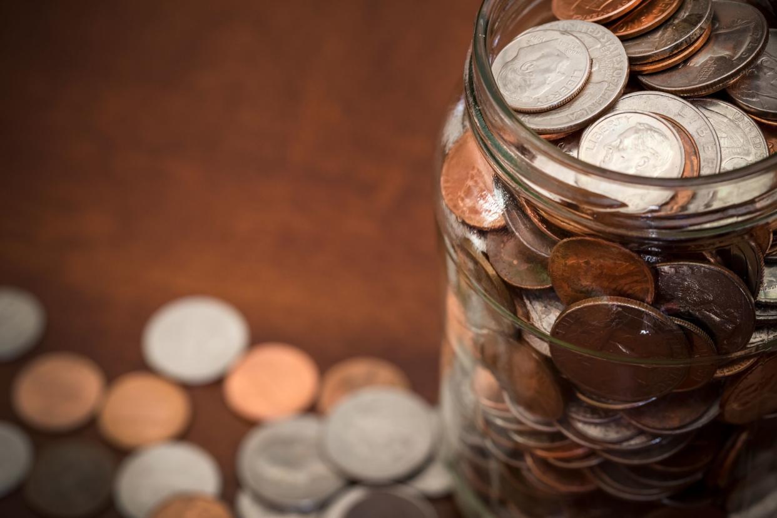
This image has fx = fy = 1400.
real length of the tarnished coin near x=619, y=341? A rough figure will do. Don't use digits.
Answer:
Two centimetres.
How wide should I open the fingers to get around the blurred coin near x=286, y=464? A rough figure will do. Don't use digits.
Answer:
Two centimetres.
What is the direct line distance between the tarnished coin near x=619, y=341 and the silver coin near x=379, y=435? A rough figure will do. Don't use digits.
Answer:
Ten centimetres.
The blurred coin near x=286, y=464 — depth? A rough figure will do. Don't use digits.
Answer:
Thirty centimetres.
